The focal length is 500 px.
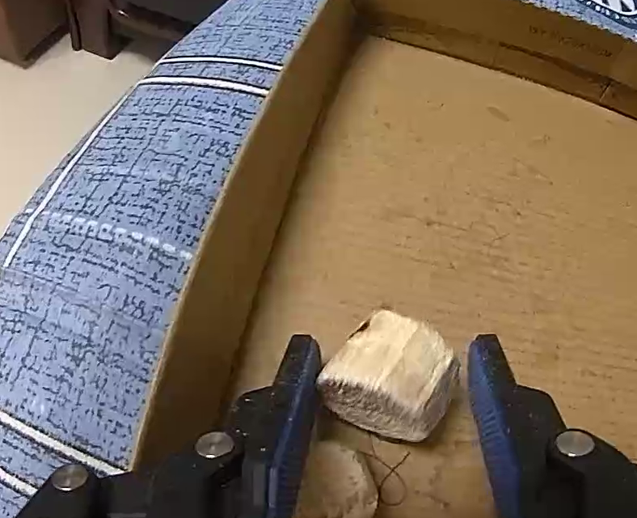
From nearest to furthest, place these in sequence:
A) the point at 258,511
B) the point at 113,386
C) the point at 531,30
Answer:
the point at 258,511 → the point at 113,386 → the point at 531,30

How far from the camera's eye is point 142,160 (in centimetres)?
16.2

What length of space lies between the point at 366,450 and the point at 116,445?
0.219 feet

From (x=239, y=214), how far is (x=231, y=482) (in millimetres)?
72

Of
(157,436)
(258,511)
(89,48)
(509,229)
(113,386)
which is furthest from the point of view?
(89,48)

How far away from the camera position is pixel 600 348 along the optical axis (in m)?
0.143

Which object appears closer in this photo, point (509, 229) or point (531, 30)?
point (509, 229)

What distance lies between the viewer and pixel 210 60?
0.190 meters

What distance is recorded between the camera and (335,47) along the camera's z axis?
180mm

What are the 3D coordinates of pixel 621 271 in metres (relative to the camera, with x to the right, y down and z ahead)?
(0.110, 0.006, 0.158)

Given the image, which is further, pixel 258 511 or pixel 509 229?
pixel 509 229

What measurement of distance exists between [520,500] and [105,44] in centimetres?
144.5

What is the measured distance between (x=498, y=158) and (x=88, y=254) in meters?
0.149

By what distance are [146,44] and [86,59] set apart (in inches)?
8.12

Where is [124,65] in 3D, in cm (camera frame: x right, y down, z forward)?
(-56.1, -52.3, 124.9)

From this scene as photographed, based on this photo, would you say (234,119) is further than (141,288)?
Yes

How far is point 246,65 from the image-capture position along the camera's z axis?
0.189 m

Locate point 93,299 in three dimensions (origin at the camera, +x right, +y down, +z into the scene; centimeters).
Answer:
(-6.6, 1.3, 13.5)

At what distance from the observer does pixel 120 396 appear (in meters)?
0.125

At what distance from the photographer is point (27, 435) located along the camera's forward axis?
4.51 inches

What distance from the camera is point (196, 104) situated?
17.6cm

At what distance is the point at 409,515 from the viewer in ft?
0.385

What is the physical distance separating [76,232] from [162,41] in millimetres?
1125
